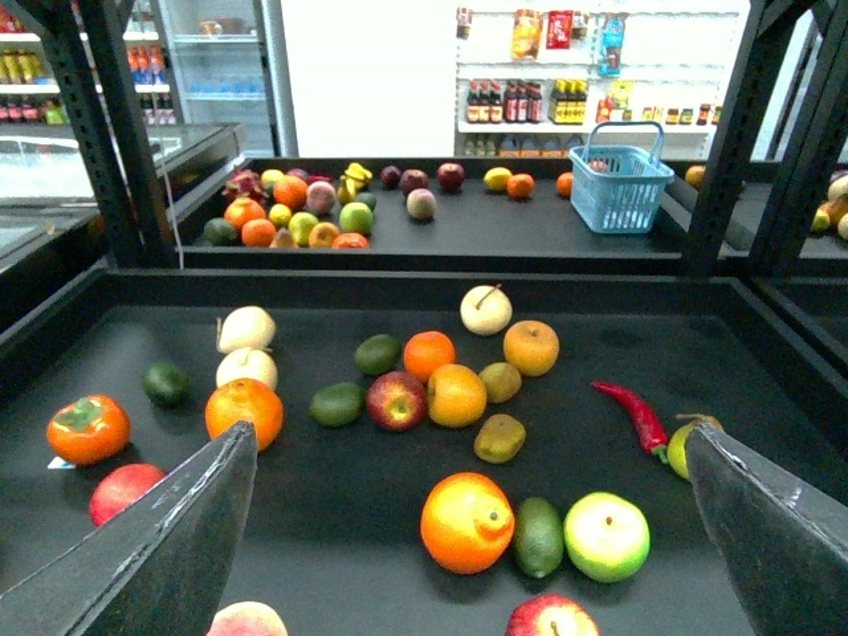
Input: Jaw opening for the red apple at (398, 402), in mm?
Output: around 79 millimetres
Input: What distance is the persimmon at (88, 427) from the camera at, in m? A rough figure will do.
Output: around 0.64 metres
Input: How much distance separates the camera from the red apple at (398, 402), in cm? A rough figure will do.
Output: around 69 centimetres
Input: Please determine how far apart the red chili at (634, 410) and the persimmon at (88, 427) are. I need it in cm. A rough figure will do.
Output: around 71 centimetres
